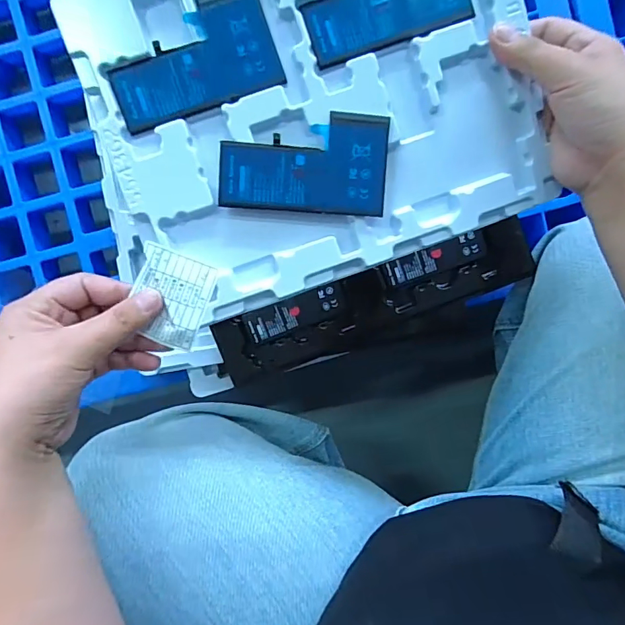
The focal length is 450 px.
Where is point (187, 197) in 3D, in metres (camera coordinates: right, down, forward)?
(-0.078, -0.073, 0.284)

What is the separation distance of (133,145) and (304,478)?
273 millimetres

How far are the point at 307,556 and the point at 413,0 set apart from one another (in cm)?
37.9

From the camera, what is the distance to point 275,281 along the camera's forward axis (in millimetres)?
294

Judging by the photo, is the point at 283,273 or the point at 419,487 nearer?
the point at 283,273

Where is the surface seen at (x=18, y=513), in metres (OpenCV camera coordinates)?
(-0.146, 0.099, 0.235)

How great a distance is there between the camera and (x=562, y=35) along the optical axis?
27.2 centimetres

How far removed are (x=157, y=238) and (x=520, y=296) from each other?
31.8 centimetres

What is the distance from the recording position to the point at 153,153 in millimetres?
280

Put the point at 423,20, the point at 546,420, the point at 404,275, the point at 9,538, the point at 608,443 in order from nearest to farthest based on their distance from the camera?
the point at 9,538 → the point at 423,20 → the point at 608,443 → the point at 546,420 → the point at 404,275

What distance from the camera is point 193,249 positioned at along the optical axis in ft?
0.950

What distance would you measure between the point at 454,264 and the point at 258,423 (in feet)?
0.741

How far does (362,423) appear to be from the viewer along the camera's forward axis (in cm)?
62.7

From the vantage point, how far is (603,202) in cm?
26.1

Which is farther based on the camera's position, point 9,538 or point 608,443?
point 608,443

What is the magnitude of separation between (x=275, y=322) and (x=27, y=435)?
218 mm

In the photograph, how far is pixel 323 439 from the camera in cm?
43.5

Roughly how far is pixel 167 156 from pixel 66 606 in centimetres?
25.1

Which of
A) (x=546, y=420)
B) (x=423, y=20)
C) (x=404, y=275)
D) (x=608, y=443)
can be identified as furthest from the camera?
(x=404, y=275)

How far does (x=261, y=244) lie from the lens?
0.983 ft

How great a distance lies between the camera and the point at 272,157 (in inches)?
10.96

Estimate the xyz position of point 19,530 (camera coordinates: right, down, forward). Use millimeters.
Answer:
(-145, 107, 234)

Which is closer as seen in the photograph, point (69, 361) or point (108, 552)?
point (69, 361)
